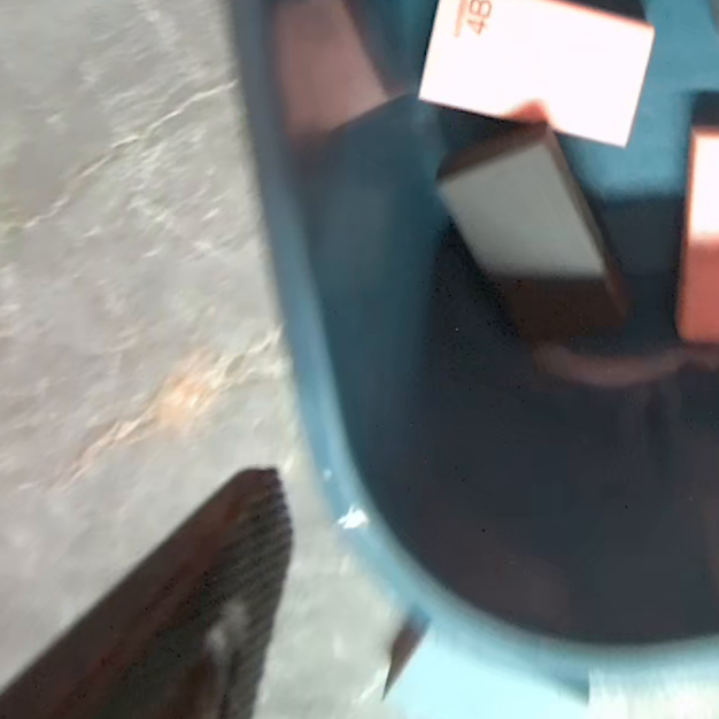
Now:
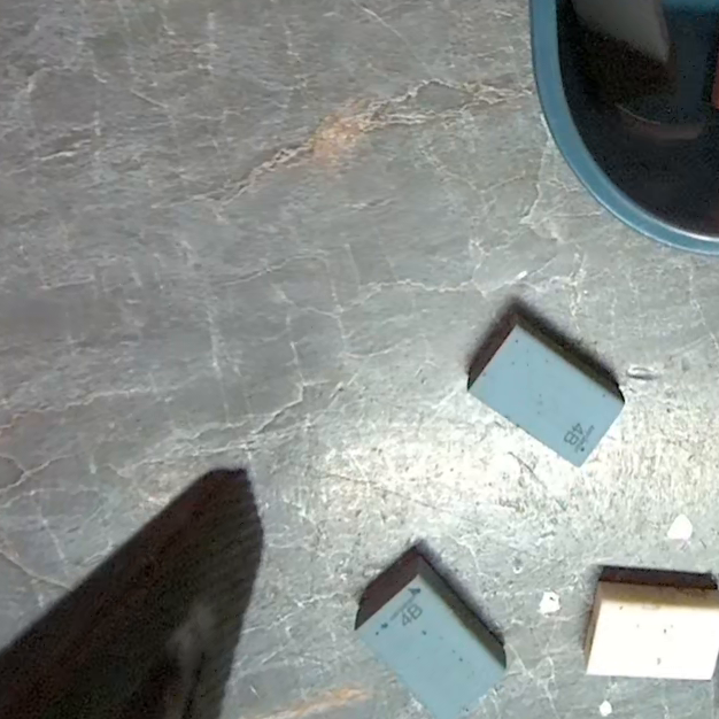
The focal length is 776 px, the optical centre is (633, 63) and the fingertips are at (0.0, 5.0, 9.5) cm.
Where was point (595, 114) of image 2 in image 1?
[514, 360]
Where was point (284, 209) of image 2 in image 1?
[133, 491]
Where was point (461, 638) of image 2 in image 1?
out of view
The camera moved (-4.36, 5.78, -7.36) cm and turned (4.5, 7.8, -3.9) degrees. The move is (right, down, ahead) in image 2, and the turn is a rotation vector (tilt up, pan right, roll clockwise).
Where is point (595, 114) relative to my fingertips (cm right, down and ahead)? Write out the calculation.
In image 1: (514, 360)
Lens distortion: small
Corrected for the turn = (514, 360) rotated by (-4.5, -7.8, 3.9) degrees = (373, 430)
Disparity in y = 430 - 114 = 316 px
Pixels from centre = 430 - 63 = 367 px
Depth = (focal length * move down - pixels from centre * move ahead) / disparity = (776 * 5.78 - 367 * (-7.36)) / 316 = (4485.28 - (-2701.12)) / 316 = 7186.4 / 316 = 22.7 cm
Right of the camera = (x - centre x) * depth / focal length = (595 - 633) * 22.7 / 776 = -1.1 cm
Down from the camera = (y - centre y) * depth / focal length = (114 - 63) * 22.7 / 776 = 1.5 cm
From the fingertips = (right, down, depth) - fingertips = (-1.1, 1.5, 22.7) - (0.0, 5.0, 9.5) = (-1.1, -3.5, 13.2) cm
Between the fingers? no
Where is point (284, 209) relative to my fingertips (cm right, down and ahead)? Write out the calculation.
In image 1: (133, 491)
Lens distortion: small
Corrected for the turn = (133, 491) rotated by (-4.5, -7.8, 3.9) degrees = (-100, 584)
Disparity in x = -100 - 284 = -384 px
Pixels from centre = -100 - 633 = -733 px
Depth = (focal length * move right - pixels from centre * move ahead) / disparity = (776 * (-4.36) - (-733) * (-7.36)) / (-384) = (-3383.36 - 5394.88) / (-384) = -8778.24 / (-384) = 22.9 cm
Right of the camera ≈ -10.3 cm
Down from the camera ≈ 4.0 cm
From the fingertips = (right, down, depth) - fingertips = (-10.3, 4.0, 22.9) - (0.0, 5.0, 9.5) = (-10.3, -1.0, 13.4) cm
Between the fingers? no
